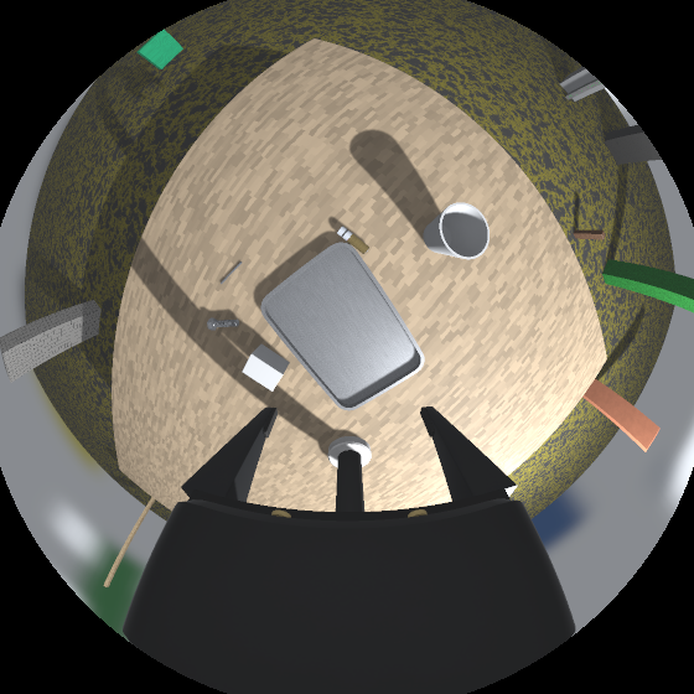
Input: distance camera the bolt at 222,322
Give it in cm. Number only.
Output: 34.0
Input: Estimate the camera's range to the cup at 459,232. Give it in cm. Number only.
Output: 27.8
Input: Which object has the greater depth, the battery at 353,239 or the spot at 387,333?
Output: spot at 387,333
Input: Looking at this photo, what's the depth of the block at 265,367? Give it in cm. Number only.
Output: 33.1
